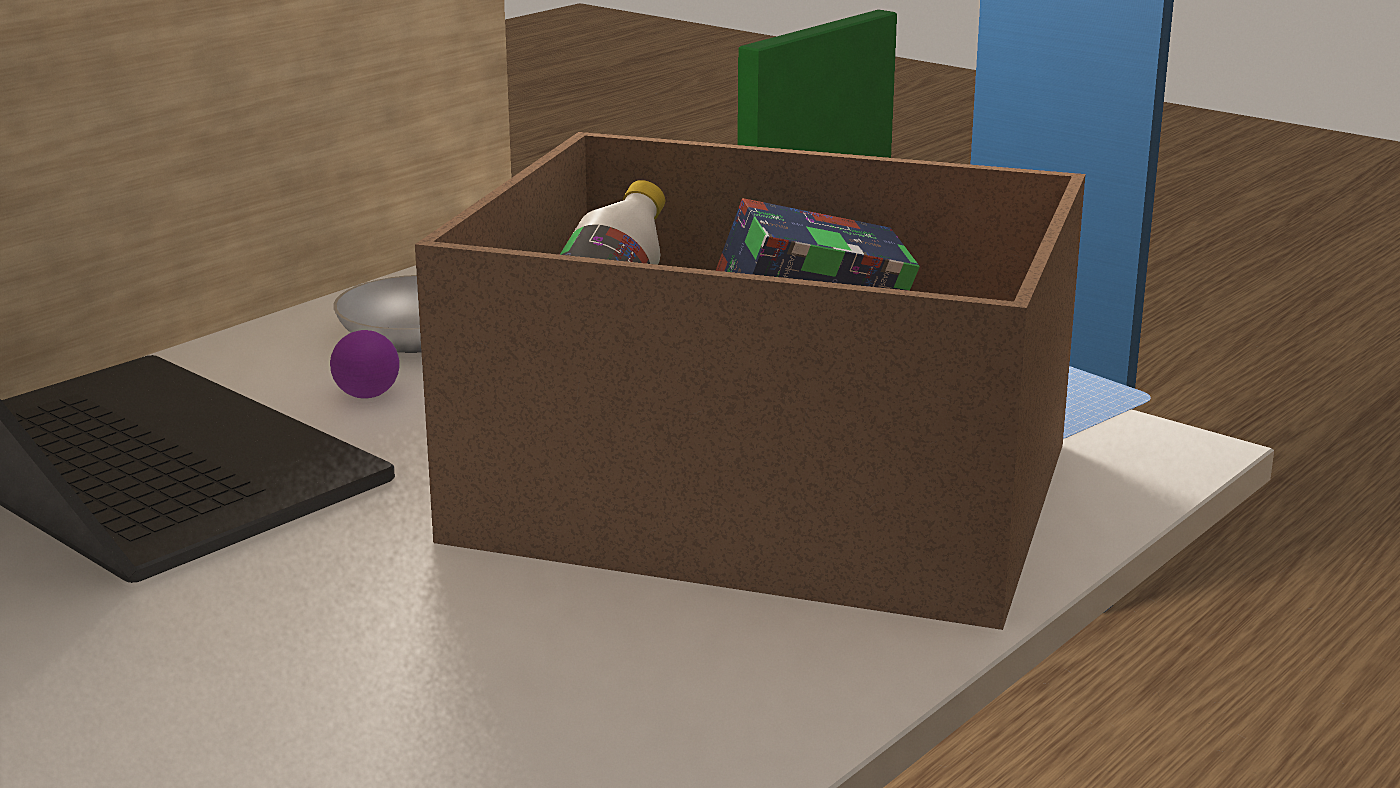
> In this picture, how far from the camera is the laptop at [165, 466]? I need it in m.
1.38
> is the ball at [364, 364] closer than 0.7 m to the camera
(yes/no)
No.
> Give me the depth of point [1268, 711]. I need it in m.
2.73
